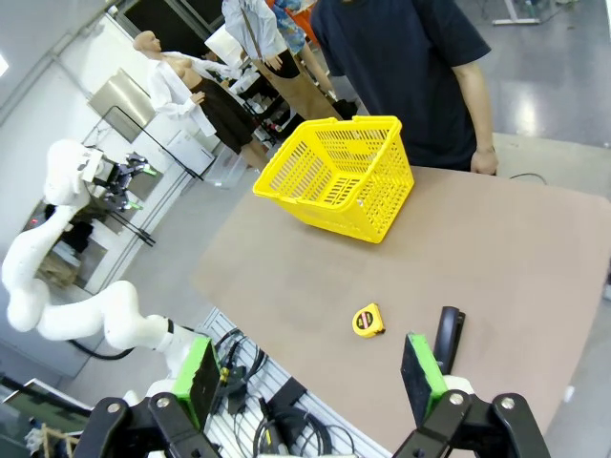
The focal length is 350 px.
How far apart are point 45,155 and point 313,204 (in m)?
4.280

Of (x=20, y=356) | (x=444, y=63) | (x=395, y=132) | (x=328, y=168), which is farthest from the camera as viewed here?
(x=20, y=356)

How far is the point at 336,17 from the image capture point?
750mm

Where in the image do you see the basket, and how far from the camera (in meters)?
[334, 176], 1.007 meters

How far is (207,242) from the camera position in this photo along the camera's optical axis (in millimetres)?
3196

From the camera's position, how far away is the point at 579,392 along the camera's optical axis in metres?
0.892

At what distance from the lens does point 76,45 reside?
3.206m

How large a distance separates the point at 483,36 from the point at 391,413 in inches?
131.82

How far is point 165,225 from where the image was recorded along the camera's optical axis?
4.175 meters

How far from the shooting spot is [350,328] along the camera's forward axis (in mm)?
704

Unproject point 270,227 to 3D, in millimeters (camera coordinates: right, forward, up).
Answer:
(-111, 1090, 25)

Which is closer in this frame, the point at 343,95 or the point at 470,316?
the point at 470,316

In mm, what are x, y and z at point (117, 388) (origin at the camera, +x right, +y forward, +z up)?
(-1841, 2808, -1502)

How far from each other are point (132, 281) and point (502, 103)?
430.7 centimetres

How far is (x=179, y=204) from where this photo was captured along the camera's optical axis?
14.070 feet

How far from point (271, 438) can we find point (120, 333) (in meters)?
0.506

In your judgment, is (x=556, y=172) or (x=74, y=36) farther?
(x=74, y=36)

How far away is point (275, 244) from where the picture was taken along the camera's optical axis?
1024 mm
